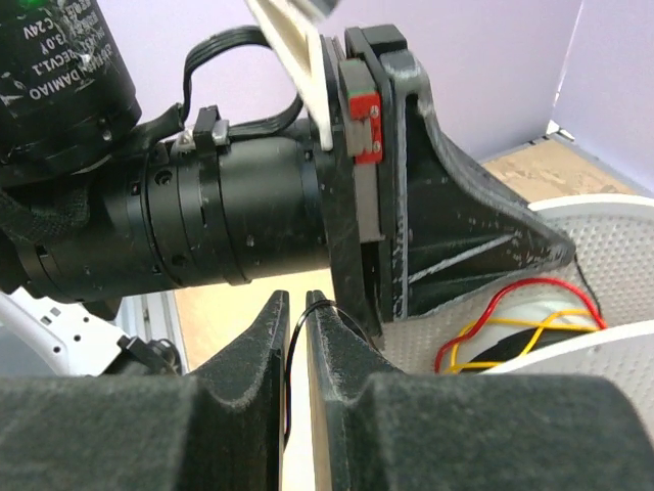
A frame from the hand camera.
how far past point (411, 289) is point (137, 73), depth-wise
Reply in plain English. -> 353 millimetres, approximately.
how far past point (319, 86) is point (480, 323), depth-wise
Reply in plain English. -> 94 millimetres, approximately.
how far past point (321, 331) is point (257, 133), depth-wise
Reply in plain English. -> 46 millimetres, approximately.
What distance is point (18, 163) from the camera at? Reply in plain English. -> It's roughly 123 millimetres from the lens.
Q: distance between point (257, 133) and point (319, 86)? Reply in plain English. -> The distance is about 45 millimetres.
